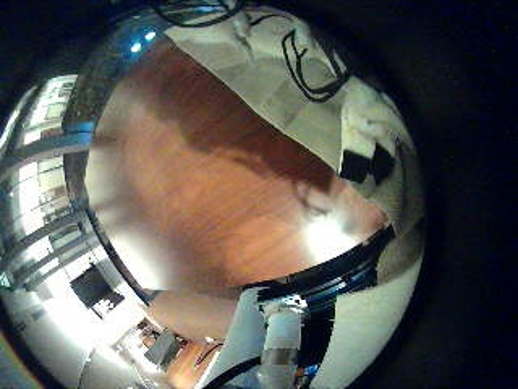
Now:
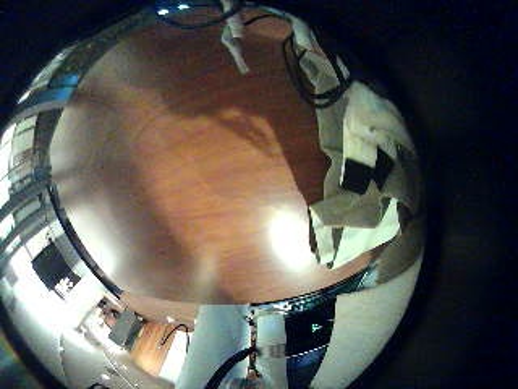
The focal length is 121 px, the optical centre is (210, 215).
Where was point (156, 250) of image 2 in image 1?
[152, 231]
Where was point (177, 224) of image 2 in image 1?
[156, 205]
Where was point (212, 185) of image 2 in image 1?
[164, 173]
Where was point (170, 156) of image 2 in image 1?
[145, 165]
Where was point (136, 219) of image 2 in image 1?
[139, 210]
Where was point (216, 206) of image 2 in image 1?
[170, 185]
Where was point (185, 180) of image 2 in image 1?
[153, 175]
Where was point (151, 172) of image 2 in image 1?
[139, 177]
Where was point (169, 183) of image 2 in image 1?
[147, 180]
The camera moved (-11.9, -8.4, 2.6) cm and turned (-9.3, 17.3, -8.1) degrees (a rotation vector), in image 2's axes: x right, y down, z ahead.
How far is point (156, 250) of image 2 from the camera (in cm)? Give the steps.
In image 1: (152, 231)
Lens distortion: small
Without the rotation = (152, 231) rotated by (9.3, -17.3, 8.1) degrees = (97, 199)
Shift in x = 97 - 156 = -59 px
Pixels from centre = 97 - 210 = -113 px
Depth = (focal length × move right - pixels from centre × move ahead) / shift = (121 × (-11.9) - (-113) × 2.6) / (-59) = (-1439.9 - (-293.8)) / (-59) = -1146.1 / (-59) = 19.4 cm
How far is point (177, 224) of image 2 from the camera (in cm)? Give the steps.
In image 1: (156, 205)
Lens distortion: small
Without the rotation = (156, 205) rotated by (9.3, -17.3, 8.1) degrees = (105, 168)
Shift in x = 105 - 177 = -72 px
Pixels from centre = 105 - 210 = -105 px
Depth = (focal length × move right - pixels from centre × move ahead) / shift = (121 × (-11.9) - (-105) × 2.6) / (-72) = (-1439.9 - (-273)) / (-72) = -1166.9 / (-72) = 16.2 cm
